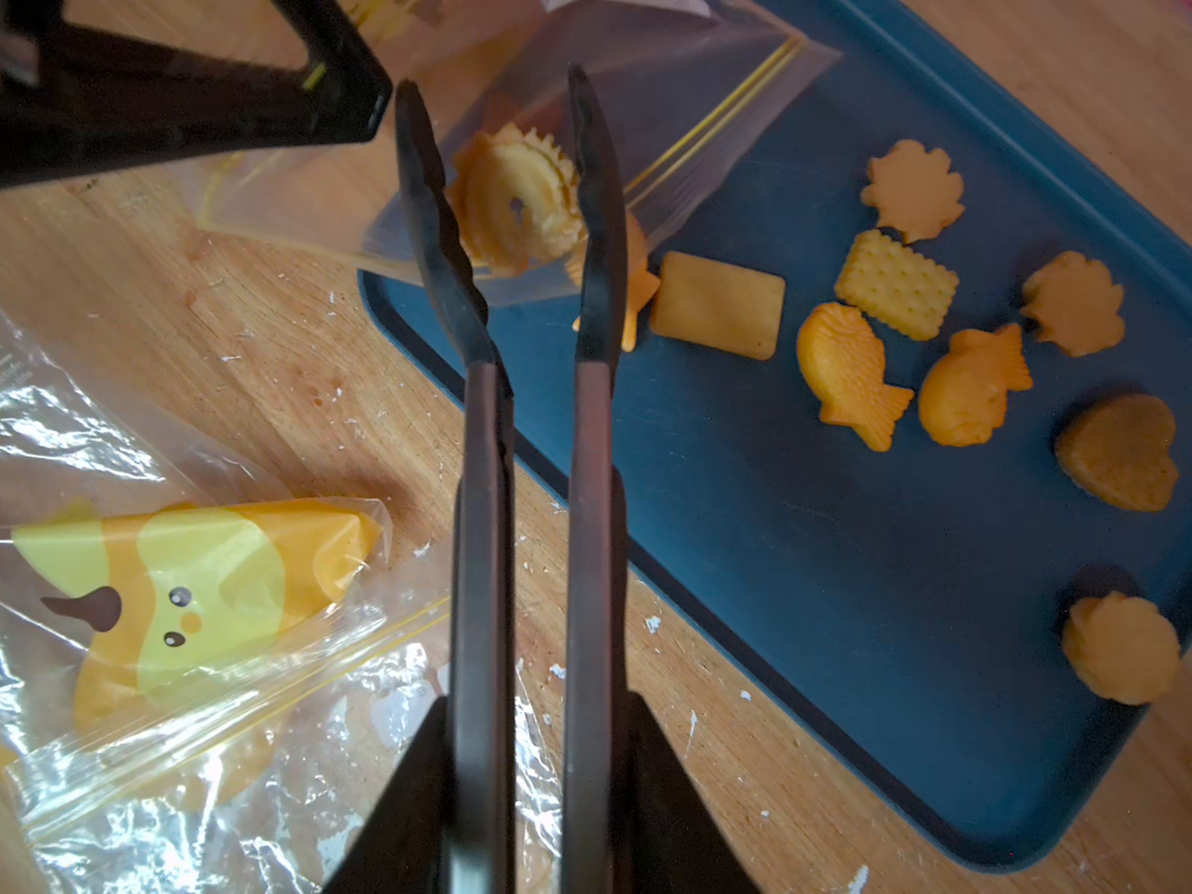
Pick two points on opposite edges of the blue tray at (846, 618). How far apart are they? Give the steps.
Real size: about 27.2 cm
Edges: (717, 647), (1111, 180)
Size in pixels = sqrt((1111 - 717)^2 + (647 - 180)^2) = 611 px
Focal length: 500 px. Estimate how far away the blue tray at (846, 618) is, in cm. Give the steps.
Depth = focal length * real size / size in pixels = 500 * 27.2 / 611 = 22.3 cm
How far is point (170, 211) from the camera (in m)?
0.237
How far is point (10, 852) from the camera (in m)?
0.212
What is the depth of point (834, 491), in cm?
22.7
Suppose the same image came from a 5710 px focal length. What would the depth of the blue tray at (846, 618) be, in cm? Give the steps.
Depth = focal length * real size / size in pixels = 5710 * 27.2 / 611 = 254.2 cm
